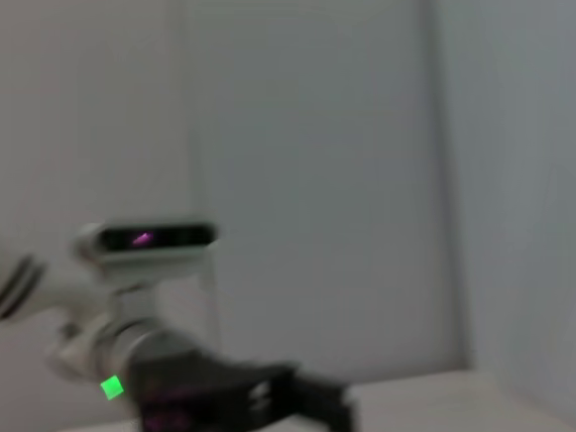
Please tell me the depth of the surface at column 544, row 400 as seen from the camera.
~81 cm

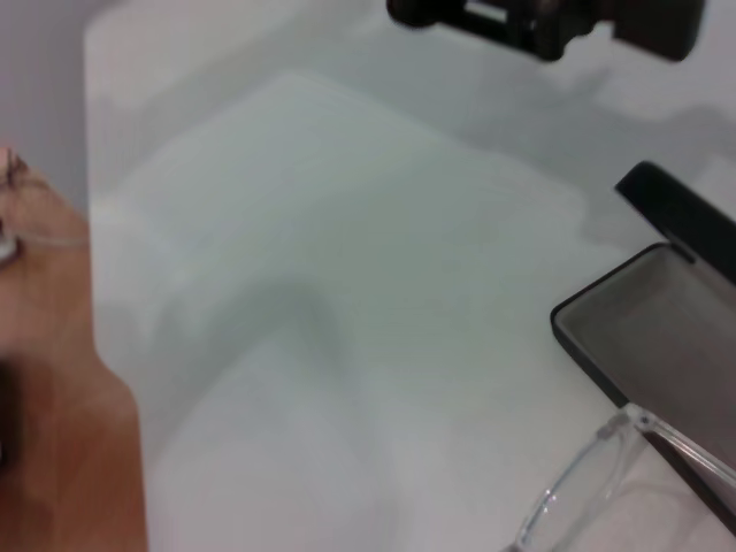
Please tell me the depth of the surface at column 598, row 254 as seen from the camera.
~34 cm

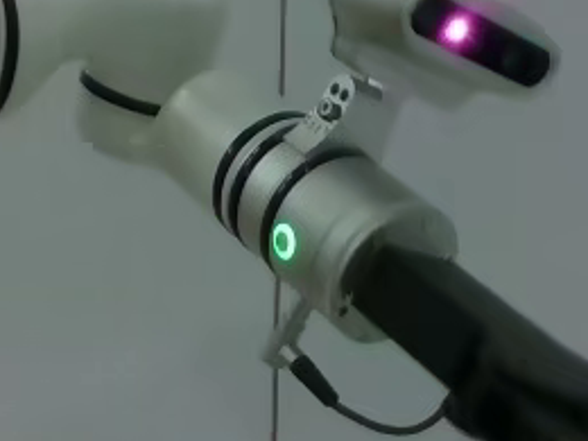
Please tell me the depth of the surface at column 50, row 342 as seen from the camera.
~81 cm

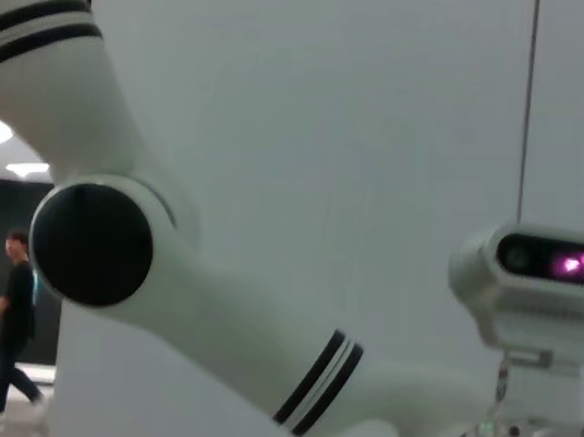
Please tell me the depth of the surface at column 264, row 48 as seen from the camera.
~76 cm

